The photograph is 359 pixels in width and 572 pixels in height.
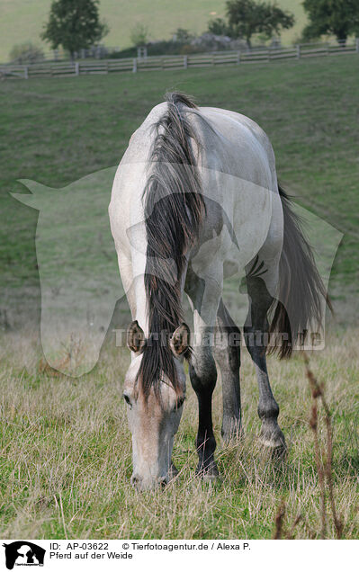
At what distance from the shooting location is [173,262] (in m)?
3.15

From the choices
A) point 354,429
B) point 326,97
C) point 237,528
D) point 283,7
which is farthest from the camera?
point 283,7

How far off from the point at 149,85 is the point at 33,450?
35444 mm

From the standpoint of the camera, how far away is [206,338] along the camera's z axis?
12.5 ft

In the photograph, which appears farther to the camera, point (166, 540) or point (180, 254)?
point (180, 254)

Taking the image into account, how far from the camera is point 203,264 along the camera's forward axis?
3.81 m

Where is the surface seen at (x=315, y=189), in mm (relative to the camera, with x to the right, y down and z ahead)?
(4687, -3336, 21062)

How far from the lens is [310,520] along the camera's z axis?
10.1ft

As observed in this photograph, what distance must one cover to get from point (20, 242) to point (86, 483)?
52.4ft

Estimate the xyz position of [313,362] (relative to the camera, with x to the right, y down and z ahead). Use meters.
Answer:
(1.53, 0.88, 6.95)

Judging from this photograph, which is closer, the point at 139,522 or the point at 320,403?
the point at 139,522

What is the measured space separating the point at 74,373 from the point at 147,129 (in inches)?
118

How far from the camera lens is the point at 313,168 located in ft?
77.2

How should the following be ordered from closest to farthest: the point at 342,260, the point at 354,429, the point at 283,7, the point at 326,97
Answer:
the point at 354,429, the point at 342,260, the point at 326,97, the point at 283,7

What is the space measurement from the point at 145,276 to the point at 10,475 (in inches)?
55.9

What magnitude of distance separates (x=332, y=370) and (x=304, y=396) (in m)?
1.12

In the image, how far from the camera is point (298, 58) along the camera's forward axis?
147 ft

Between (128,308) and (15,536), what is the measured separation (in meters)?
10.0

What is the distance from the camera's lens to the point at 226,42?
2584 inches

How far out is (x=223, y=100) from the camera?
102ft

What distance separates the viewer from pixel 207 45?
64938 millimetres

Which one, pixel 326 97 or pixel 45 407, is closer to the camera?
pixel 45 407

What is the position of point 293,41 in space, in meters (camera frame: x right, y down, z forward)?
(11.85, -25.34, 63.34)
